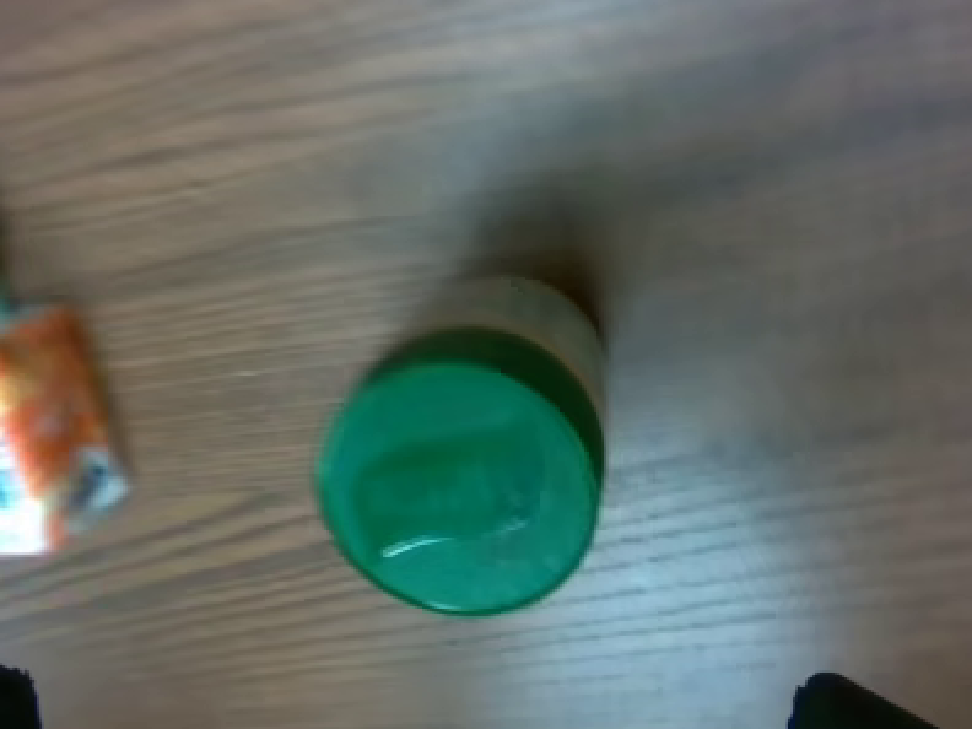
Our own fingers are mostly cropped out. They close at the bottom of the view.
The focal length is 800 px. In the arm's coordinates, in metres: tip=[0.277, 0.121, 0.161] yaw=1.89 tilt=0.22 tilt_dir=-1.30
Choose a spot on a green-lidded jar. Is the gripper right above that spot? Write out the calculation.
Green-lidded jar: pixel (457, 479)
Going straight down, the gripper lands at: (499, 439)
Error right in the image ~ -0.008 m
Error up in the image ~ -0.009 m
Image right, in the arm's axes = (cos(yaw), sin(yaw)) = (cos(1.89), sin(1.89)) = (-0.314, 0.949)
Image up, in the arm's axes = (-sin(yaw), cos(yaw)) = (-0.949, -0.314)
Move = error right * image right + error up * image up = -0.008 * (-0.314, 0.949) + (-0.009) * (-0.949, -0.314) = (0.011, -0.005) m
New position = tip + move = (0.277, 0.121) + (0.011, -0.005) = (0.288, 0.116) m
Distance to move = sqrt(0.011**2 + (-0.005)**2) = 0.012 m
Lined up (within 0.02 m)? 0.012 < 0.02, so yes
